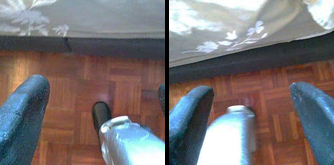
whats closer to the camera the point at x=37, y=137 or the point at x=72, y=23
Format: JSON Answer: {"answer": "point at x=37, y=137"}
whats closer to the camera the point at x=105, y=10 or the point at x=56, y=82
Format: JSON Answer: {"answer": "point at x=105, y=10"}
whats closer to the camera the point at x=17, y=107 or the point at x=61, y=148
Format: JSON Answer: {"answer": "point at x=17, y=107"}
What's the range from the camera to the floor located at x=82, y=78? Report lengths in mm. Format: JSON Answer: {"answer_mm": 683}
